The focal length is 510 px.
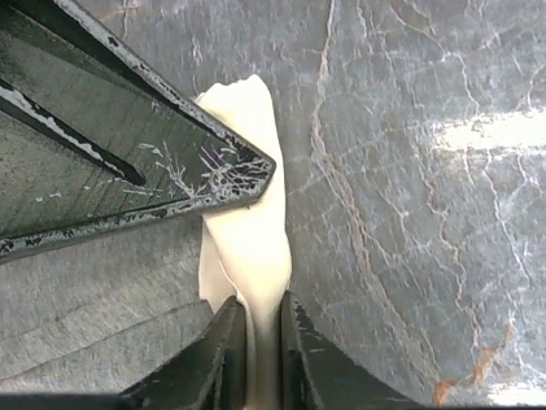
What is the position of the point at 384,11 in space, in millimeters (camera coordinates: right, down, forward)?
(31, -54, 147)

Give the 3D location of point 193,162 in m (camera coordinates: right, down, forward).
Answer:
(-0.019, -0.010, 0.126)

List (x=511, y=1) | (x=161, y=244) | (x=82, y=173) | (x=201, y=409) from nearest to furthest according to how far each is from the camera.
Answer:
1. (x=201, y=409)
2. (x=82, y=173)
3. (x=511, y=1)
4. (x=161, y=244)

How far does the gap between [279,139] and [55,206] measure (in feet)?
0.23

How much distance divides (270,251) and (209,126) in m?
0.04

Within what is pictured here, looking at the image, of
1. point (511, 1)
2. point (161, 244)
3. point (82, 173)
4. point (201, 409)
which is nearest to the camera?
point (201, 409)

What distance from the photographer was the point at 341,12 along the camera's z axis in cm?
15.2

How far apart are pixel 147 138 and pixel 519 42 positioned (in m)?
0.10

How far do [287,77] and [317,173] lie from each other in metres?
0.03

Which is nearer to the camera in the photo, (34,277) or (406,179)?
(406,179)

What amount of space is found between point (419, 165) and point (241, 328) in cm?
6.6

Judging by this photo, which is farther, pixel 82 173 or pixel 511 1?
pixel 511 1

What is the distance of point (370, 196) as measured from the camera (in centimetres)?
14.5

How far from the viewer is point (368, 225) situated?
0.476ft

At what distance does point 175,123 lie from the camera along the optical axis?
0.12 m

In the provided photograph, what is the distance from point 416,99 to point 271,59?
0.04 metres

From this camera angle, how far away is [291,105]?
0.15 metres

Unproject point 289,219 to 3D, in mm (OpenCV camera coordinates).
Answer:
(5, 5, 153)

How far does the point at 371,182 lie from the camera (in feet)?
0.48

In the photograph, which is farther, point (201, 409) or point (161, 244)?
point (161, 244)

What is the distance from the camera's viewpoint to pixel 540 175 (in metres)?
0.13

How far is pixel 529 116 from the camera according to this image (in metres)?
0.13

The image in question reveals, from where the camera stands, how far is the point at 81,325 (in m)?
0.18
